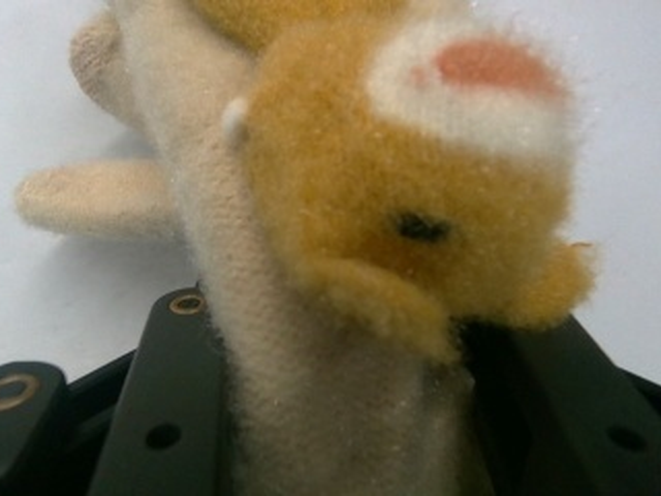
Please tell me the depth of the plush toy @ (405, 195) as seen from the camera. Answer in mm.
Answer:
approximately 55 mm
What's the length of the vector from the point at (484, 401) to the point at (168, 42) (mm)?
Answer:
approximately 81 mm
